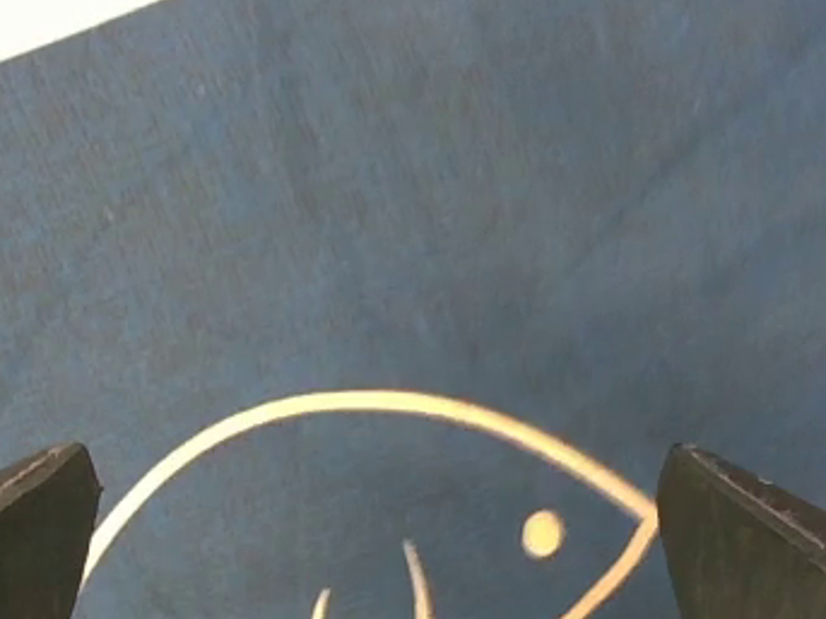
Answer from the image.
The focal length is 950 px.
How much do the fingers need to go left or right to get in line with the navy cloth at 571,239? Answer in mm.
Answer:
right 54
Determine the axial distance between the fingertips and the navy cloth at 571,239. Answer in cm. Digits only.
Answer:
10.5
